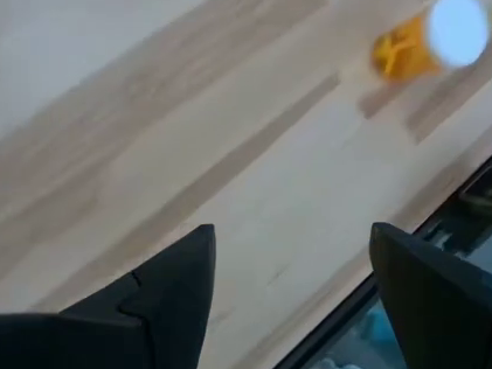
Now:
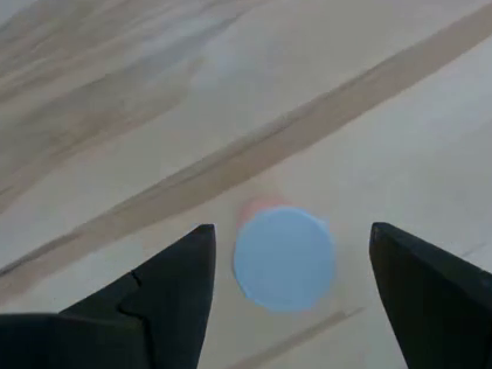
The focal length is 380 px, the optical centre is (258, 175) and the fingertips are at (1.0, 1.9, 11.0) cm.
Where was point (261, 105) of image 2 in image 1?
[152, 196]
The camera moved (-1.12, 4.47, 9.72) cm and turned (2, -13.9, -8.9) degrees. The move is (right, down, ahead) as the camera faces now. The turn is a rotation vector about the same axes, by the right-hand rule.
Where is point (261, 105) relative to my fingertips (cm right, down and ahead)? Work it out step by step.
Same point in image 1: (152, 196)
Lens distortion: small
Corrected for the turn = (152, 196) rotated by (-2, 13.9, 8.9) degrees = (243, 199)
Parallax in y = 199 - 105 = 94 px
Pixels from centre = 199 - 175 = 24 px
Depth = (focal length · move down - pixels from centre · move ahead) / parallax = (380 · 4.47 - 24 · 9.72) / 94 = (1698.6 - 233.28) / 94 = 1465.32 / 94 = 15.6 cm
Right of the camera = (x - centre x) · depth / focal length = (261 - 258) · 15.6 / 380 = 0.1 cm
Down from the camera = (y - centre y) · depth / focal length = (105 - 175) · 15.6 / 380 = -2.9 cm
From the fingertips = (right, down, depth) - fingertips = (0.1, -2.9, 15.6) - (1.0, 1.9, 11.0) = (-0.9, -4.8, 4.6) cm
Between the fingers? no
